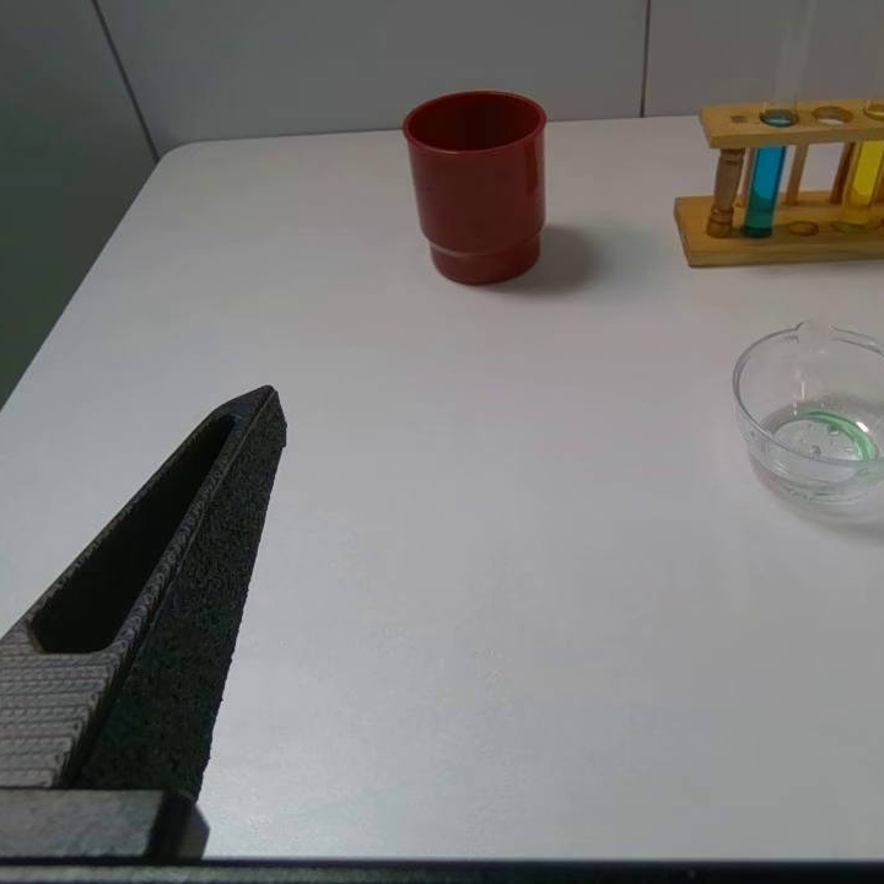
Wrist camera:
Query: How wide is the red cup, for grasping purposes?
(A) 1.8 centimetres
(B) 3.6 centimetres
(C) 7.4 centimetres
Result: (C) 7.4 centimetres
